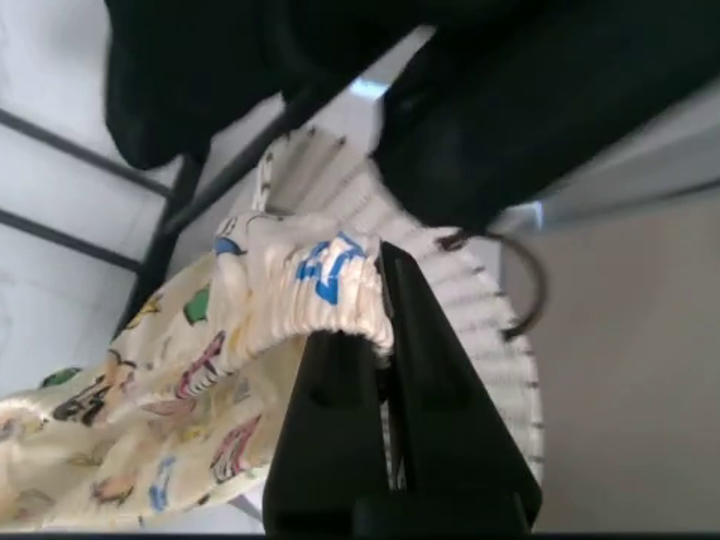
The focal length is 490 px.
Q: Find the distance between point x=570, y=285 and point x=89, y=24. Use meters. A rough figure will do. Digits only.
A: 1.21
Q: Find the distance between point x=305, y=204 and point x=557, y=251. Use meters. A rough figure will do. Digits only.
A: 0.97
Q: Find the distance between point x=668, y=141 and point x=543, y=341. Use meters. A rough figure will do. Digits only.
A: 0.54
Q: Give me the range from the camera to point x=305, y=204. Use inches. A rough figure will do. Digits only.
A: 23
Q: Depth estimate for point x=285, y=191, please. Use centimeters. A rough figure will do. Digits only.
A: 56
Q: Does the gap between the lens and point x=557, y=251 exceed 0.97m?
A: Yes
